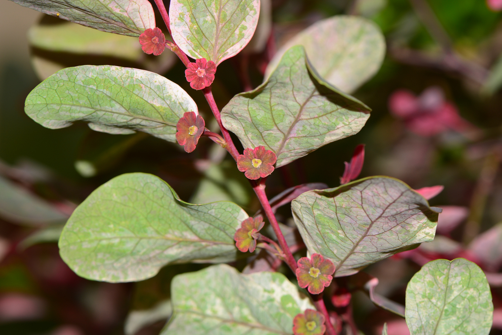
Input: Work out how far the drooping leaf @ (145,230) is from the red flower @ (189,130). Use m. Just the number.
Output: 0.021
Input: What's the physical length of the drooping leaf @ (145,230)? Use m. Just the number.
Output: 0.033
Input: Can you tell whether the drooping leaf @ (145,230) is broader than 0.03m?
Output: No
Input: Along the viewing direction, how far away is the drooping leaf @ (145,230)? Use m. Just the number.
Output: 0.109
